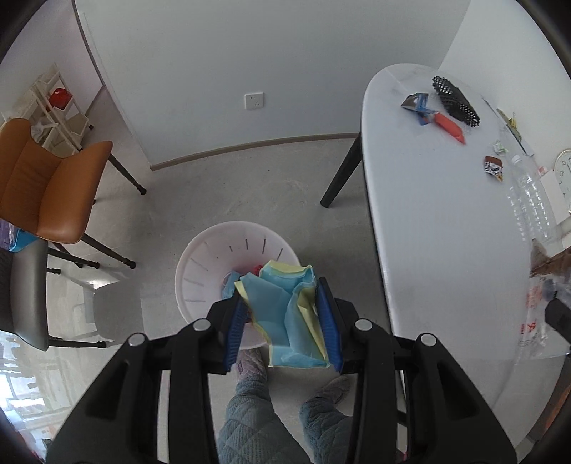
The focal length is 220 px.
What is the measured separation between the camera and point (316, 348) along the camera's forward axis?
0.326ft

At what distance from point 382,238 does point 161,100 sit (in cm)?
101.0

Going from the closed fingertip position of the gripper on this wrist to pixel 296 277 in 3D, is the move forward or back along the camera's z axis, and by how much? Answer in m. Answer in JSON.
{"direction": "back", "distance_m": 0.019}

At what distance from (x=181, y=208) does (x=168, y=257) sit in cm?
25.8

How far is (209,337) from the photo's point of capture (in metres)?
0.073

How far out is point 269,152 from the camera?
119.0 cm

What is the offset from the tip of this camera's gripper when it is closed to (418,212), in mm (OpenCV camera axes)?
(163, -58, 94)

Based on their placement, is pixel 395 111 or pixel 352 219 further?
pixel 352 219

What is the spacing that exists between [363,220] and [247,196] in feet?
1.963

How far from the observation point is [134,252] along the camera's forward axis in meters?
0.933

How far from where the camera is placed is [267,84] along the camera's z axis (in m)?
0.826

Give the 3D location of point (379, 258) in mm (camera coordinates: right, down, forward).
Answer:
(100, 27, 207)

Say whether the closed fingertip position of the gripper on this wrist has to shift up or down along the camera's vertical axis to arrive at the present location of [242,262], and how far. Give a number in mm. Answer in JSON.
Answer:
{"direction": "down", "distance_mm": 48}

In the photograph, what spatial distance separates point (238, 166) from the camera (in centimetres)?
114.3

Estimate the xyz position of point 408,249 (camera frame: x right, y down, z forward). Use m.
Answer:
(0.136, 0.019, 0.207)

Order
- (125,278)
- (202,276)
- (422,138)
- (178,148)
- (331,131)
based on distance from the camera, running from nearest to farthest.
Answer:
(422,138)
(202,276)
(125,278)
(178,148)
(331,131)

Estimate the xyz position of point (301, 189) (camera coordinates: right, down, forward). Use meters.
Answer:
(0.101, -0.219, 1.115)

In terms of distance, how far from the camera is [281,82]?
82.9 centimetres

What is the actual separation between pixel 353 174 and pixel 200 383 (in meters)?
1.264

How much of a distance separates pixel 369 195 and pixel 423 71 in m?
0.578

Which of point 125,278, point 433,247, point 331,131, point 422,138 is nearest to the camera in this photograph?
point 433,247

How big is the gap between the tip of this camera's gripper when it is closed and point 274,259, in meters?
0.397

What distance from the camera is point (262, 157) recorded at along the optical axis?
3.851ft

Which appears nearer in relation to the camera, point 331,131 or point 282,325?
point 282,325

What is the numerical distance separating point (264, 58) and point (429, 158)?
0.791 metres

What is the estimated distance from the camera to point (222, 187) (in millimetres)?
1090
